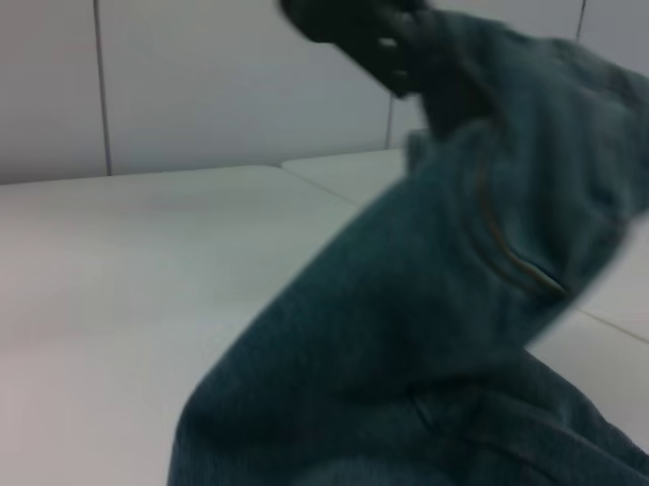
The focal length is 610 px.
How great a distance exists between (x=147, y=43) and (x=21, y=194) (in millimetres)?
205

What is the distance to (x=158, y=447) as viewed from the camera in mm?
275

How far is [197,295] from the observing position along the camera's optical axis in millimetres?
419

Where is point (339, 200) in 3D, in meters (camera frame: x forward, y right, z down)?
(0.653, 0.009, -0.047)

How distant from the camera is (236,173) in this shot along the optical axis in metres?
0.73

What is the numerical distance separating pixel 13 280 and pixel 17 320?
61mm

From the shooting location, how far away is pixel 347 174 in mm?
763

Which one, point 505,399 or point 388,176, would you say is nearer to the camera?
point 505,399

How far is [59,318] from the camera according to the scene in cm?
37.8

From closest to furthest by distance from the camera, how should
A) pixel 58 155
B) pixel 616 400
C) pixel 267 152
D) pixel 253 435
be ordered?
pixel 253 435 → pixel 616 400 → pixel 58 155 → pixel 267 152

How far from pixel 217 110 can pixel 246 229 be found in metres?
0.24

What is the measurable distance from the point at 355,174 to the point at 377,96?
150mm

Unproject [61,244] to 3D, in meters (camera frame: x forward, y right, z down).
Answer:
(0.489, -0.213, 0.000)

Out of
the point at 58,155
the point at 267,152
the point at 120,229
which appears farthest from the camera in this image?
the point at 267,152

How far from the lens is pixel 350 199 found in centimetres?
66.0

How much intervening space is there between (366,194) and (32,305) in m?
0.38

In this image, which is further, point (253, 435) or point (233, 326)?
point (233, 326)

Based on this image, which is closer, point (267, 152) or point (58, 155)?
point (58, 155)

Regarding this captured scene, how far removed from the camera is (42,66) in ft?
2.01

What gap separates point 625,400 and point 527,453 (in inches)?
4.36

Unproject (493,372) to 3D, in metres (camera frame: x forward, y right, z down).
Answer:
(0.311, 0.082, 0.064)

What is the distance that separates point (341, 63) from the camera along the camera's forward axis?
2.617 ft

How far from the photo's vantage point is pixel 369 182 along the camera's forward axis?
28.91 inches
